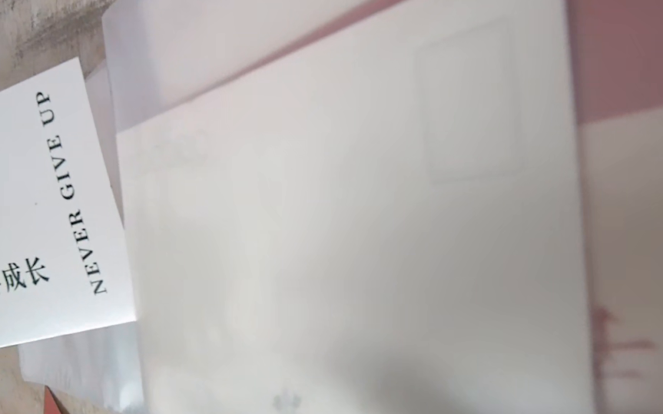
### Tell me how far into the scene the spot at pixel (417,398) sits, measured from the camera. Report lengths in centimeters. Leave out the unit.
10

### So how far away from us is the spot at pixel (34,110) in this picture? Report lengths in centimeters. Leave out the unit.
17

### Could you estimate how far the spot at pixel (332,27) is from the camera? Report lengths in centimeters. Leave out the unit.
11

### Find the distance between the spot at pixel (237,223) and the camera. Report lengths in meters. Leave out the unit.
0.13

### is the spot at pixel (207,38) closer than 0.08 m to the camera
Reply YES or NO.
NO

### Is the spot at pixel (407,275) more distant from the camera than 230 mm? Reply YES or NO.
NO

